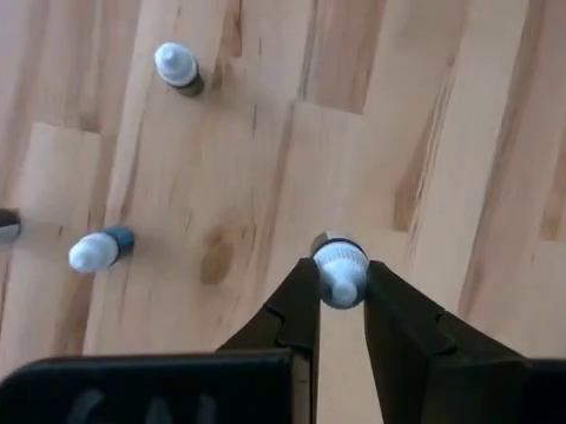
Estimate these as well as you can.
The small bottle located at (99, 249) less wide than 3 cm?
Yes
